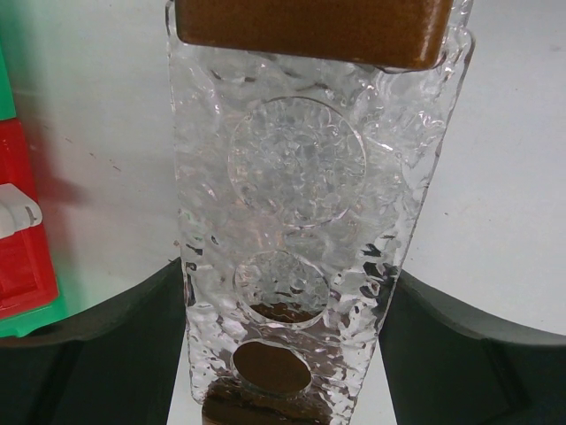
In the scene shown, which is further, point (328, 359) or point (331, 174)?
point (328, 359)

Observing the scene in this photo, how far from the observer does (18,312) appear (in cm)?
21.1

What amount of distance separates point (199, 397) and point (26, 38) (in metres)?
0.193

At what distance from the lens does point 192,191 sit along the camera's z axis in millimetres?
108

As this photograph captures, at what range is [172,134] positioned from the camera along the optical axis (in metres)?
0.183

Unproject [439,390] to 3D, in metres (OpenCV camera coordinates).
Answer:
(0.035, 0.040, 0.078)

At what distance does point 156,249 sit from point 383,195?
17.2 cm

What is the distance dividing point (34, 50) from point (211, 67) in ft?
0.489

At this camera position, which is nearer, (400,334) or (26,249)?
(400,334)

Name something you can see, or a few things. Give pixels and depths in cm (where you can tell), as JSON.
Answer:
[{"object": "brown handle", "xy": [309, 27], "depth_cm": 7.4}, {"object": "clear bumpy tray", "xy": [297, 168]}]

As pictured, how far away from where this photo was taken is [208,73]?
3.51 inches

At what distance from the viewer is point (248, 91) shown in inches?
3.56

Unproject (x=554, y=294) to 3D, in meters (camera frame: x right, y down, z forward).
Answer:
(0.141, 0.042, 0.180)

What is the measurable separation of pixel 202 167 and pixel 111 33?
0.366 ft

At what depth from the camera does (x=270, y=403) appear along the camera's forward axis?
14.0 centimetres

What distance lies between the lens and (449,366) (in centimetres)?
7.2

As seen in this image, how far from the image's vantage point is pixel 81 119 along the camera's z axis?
0.191 meters

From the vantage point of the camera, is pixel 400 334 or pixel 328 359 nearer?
pixel 400 334
